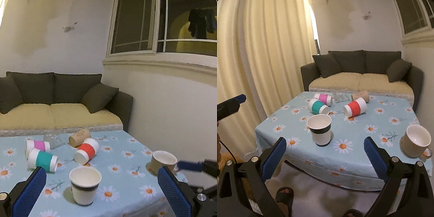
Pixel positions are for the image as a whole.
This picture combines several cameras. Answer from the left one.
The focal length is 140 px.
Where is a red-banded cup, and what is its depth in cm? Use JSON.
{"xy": [87, 150], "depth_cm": 49.2}
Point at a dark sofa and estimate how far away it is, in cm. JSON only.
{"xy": [52, 104], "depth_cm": 133.9}
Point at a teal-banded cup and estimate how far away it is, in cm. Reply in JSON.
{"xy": [42, 160], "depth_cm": 40.0}
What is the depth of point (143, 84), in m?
1.069
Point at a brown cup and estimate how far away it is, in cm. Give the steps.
Position in the image: (79, 137)
Opposite edges: (69, 144), (89, 130)
Size in the image = √((89 − 69)² + (144 − 130)²) = 24 px
Real size ≈ 10.8 cm
Depth = focal length × real size ÷ size in the image = 140 × 10.8 ÷ 24 = 63.0 cm
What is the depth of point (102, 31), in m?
1.441
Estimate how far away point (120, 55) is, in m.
1.305
